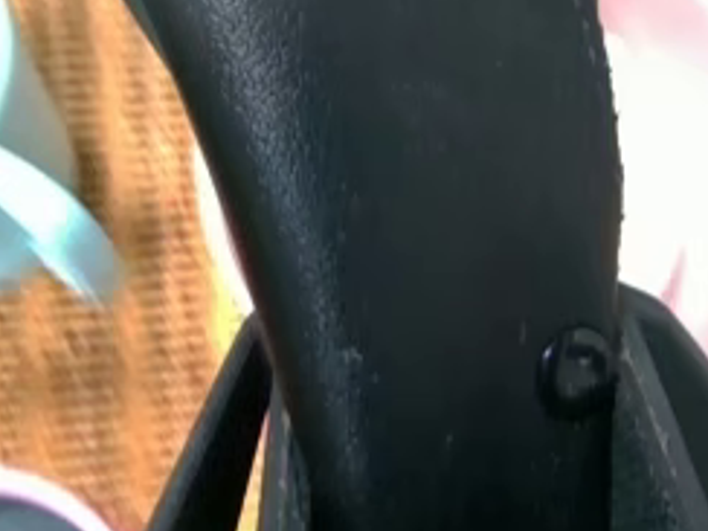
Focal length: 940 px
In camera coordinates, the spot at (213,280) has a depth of 29.6 centimetres.
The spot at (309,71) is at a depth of 8.2 centimetres.
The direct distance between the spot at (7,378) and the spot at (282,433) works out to 21.2 centimetres.
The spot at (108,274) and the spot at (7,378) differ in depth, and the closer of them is the spot at (108,274).
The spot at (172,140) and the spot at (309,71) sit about 23.5 centimetres from each other.
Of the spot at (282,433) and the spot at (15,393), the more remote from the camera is the spot at (15,393).
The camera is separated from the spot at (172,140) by 31.0 centimetres.
